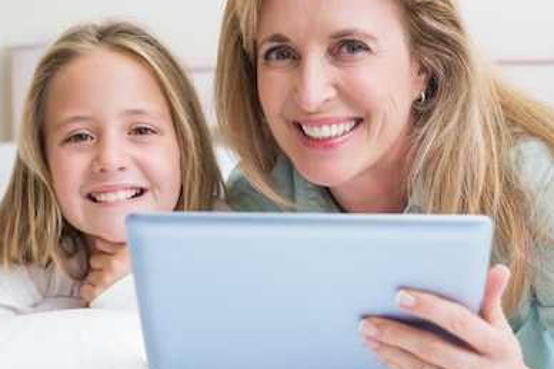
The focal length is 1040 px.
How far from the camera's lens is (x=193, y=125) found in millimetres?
1433

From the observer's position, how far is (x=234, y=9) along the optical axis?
125 cm

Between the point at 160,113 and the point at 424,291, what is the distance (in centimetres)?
66

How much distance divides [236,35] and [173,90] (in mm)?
160

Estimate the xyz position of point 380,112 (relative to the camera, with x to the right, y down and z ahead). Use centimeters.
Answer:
(12, -8, 117)

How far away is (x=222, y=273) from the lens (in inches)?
32.1

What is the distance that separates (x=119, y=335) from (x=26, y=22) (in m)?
1.61

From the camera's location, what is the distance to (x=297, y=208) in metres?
1.35

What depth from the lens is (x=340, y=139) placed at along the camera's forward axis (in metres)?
1.18

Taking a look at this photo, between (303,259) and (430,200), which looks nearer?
(303,259)

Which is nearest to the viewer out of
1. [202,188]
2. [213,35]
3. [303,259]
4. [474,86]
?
[303,259]

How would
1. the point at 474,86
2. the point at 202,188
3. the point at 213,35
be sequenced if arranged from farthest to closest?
the point at 213,35 → the point at 202,188 → the point at 474,86

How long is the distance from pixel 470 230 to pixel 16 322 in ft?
1.64

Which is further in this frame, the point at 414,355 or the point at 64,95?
the point at 64,95

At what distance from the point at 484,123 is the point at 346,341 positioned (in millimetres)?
440

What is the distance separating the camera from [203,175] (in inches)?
56.4

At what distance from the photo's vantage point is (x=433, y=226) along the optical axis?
76 cm

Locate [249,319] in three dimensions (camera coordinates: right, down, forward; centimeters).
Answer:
(-2, 11, 85)

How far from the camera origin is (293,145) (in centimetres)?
121

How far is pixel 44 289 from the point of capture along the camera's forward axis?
57.0 inches

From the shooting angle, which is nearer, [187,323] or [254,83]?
[187,323]

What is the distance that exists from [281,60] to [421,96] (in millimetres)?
181

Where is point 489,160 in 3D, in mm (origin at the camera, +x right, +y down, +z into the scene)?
(244, -27, 1191)
